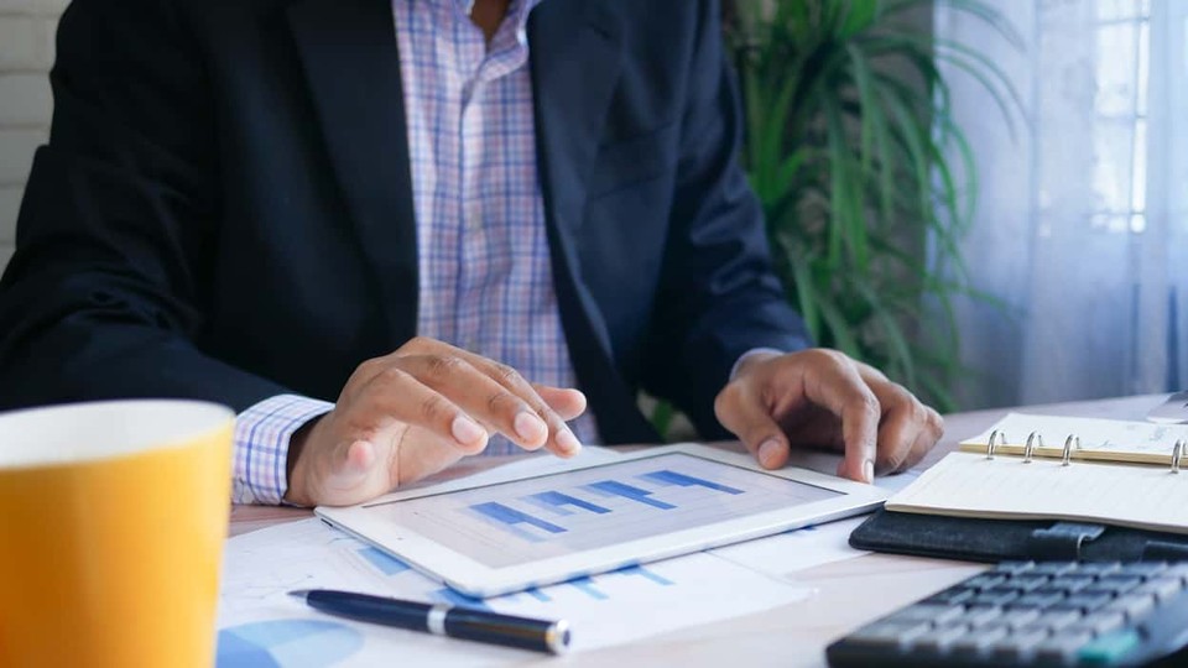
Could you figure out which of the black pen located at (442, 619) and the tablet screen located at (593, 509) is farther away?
the tablet screen

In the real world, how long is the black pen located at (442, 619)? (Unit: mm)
117 millimetres

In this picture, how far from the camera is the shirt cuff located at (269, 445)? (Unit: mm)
986 millimetres

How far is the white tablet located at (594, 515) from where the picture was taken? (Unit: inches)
36 inches

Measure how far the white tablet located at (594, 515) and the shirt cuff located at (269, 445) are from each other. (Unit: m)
0.20 metres

